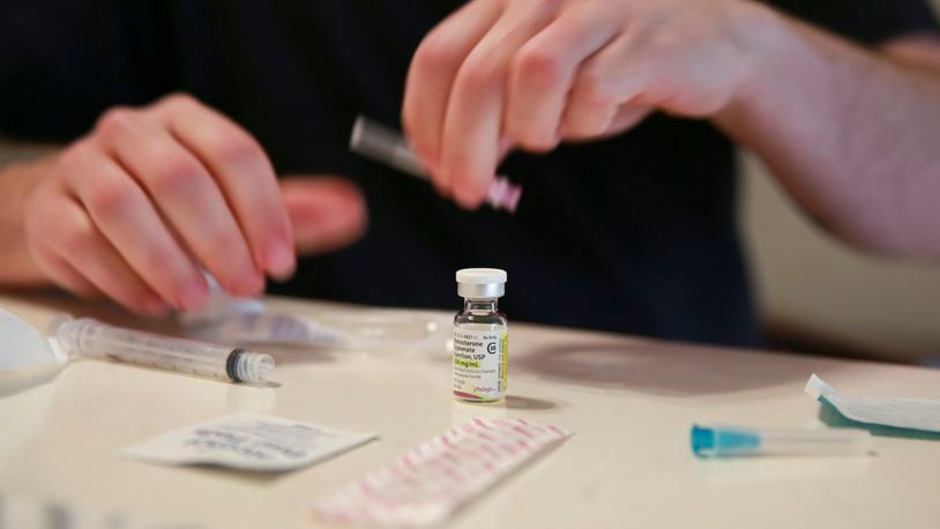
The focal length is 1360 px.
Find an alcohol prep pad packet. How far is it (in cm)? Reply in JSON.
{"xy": [247, 445], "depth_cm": 33.7}
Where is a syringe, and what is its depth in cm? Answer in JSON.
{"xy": [159, 350], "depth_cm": 41.5}
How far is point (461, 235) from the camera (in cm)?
61.8
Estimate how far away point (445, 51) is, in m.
0.425
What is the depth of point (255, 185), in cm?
43.1
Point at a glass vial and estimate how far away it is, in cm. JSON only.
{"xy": [480, 337], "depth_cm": 37.7}
